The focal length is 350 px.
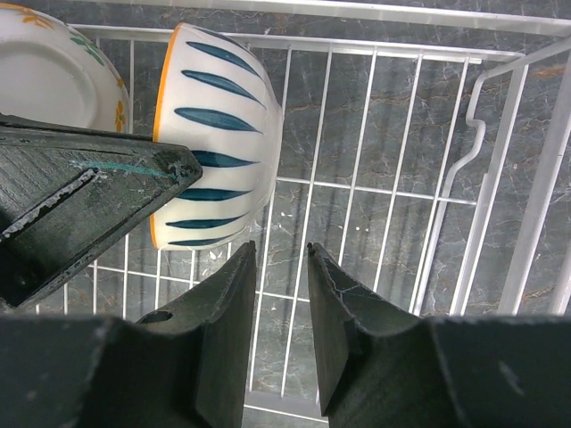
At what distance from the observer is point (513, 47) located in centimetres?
23.7

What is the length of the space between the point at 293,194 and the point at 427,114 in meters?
0.116

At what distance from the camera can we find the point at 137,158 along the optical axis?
4.76 inches

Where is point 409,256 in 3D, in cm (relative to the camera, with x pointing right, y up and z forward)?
(9.9, -3.3, 27.6)

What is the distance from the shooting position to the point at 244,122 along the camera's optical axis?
142 mm

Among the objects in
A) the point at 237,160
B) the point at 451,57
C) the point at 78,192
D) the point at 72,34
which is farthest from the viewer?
the point at 451,57

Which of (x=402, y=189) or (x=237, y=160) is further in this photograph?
(x=402, y=189)

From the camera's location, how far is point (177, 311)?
77 millimetres

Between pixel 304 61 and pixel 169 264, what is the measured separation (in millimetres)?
203

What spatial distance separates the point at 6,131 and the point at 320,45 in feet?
0.686

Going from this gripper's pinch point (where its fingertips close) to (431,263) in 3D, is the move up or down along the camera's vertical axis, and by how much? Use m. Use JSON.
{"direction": "down", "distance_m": 0.021}

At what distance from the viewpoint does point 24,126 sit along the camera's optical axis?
119 mm

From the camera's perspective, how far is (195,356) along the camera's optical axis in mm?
48

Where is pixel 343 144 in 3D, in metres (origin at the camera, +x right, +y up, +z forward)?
(0.044, 0.054, 0.267)

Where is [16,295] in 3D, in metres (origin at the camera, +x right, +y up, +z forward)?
(-0.089, -0.027, 0.114)

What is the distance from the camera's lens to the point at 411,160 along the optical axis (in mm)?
262

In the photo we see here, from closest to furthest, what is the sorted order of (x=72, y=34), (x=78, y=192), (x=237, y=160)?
(x=78, y=192) < (x=237, y=160) < (x=72, y=34)

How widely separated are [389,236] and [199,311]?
0.730 ft

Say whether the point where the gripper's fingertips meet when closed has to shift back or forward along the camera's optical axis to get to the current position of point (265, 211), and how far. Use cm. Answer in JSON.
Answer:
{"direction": "forward", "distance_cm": 13.7}

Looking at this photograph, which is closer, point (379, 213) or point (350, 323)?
point (350, 323)

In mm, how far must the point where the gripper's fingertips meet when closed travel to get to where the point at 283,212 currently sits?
136

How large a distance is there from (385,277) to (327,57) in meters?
0.176

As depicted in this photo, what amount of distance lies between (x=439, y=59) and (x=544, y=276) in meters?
0.182

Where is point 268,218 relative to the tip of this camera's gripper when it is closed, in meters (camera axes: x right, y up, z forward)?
(-0.012, 0.014, 0.137)

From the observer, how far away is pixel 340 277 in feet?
0.338

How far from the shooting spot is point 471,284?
10.78 inches

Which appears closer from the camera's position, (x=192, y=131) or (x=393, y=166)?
(x=192, y=131)
